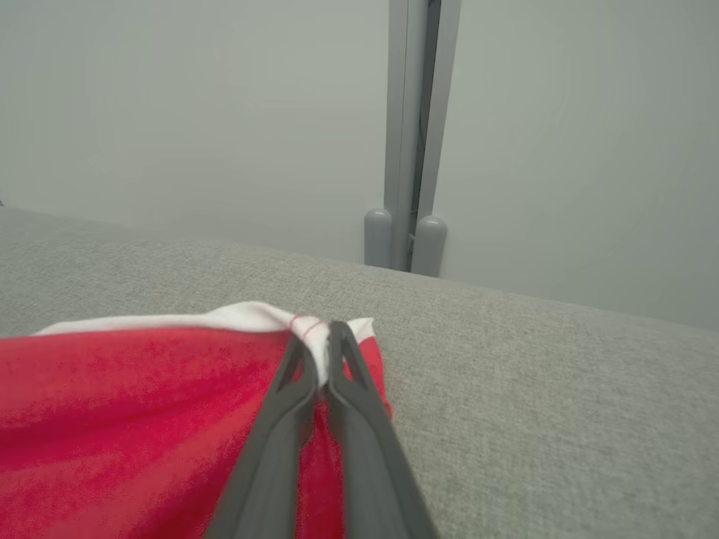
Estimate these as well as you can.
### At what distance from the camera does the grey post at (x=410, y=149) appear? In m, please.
0.467

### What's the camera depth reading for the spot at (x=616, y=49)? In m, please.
0.355

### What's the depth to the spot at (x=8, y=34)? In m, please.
0.531

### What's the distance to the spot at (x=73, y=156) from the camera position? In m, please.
0.641

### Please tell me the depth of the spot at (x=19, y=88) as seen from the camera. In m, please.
0.589

